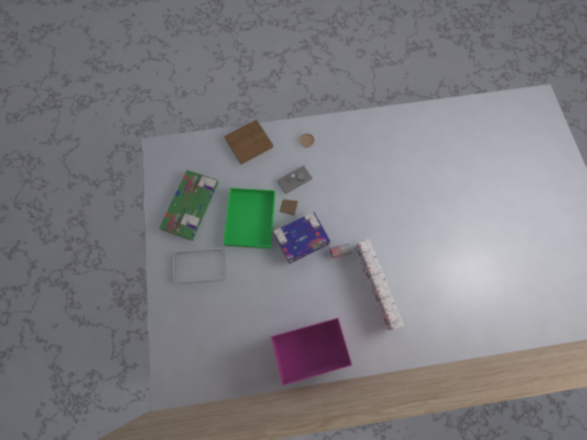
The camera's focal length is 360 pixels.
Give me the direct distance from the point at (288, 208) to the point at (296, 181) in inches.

3.8in

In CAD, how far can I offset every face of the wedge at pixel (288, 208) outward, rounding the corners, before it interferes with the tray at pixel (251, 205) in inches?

0.6in

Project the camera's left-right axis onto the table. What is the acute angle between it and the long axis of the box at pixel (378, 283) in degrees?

72°

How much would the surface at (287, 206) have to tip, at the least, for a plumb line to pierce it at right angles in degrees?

20°

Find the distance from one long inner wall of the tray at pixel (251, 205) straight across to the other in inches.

5.5in

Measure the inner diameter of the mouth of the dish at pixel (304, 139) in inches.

1.9in

